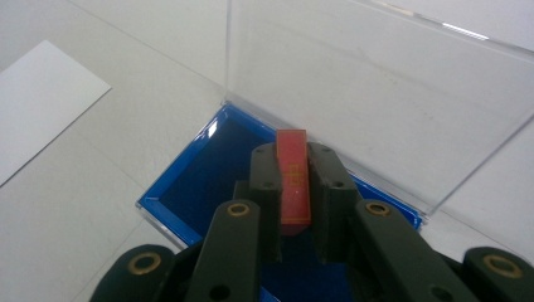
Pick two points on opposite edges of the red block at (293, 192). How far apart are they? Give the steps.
Real size ≈ 3.9 cm
Opposite edges: (290, 129), (296, 233)
Size in pixels = √((296 − 290)² + (233 − 129)²) = 104 px
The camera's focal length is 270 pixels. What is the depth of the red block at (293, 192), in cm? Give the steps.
Depth = focal length × real size ÷ size in pixels = 270 × 3.9 ÷ 104 = 10.1 cm
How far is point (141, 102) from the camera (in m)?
0.211
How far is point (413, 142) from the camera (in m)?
0.173
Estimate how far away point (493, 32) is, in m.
0.205
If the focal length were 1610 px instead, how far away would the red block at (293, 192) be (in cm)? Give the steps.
Depth = focal length × real size ÷ size in pixels = 1610 × 3.9 ÷ 104 = 60.4 cm
